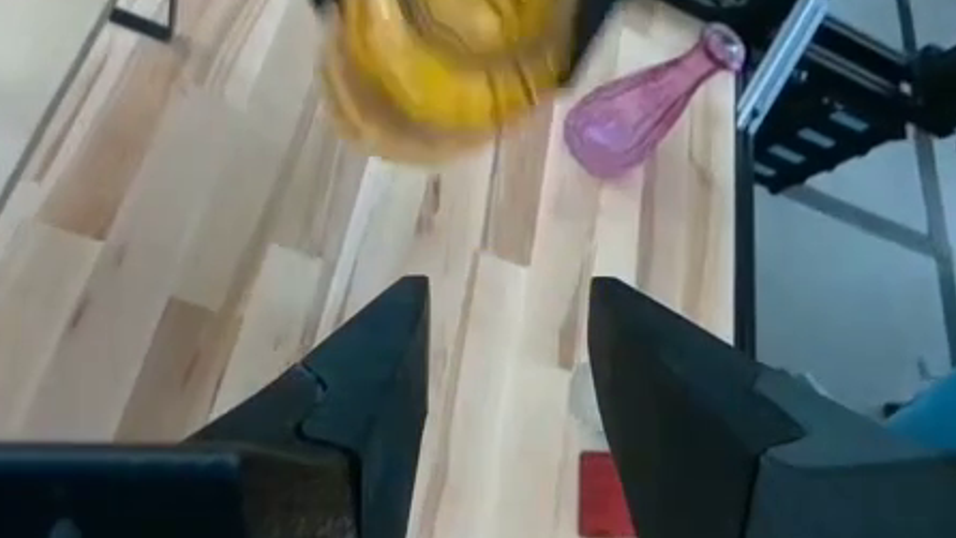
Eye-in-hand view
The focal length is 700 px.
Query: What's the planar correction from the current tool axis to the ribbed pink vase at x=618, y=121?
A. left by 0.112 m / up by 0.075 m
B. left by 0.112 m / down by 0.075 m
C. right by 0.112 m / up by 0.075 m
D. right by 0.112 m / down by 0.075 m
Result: D.
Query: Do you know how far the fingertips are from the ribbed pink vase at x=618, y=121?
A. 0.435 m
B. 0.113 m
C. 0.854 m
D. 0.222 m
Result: A.
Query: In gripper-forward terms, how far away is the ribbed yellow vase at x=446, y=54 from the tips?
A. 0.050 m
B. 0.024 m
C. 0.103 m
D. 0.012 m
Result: A.
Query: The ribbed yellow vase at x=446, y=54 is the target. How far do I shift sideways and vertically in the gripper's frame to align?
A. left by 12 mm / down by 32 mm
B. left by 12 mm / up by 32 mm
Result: B.
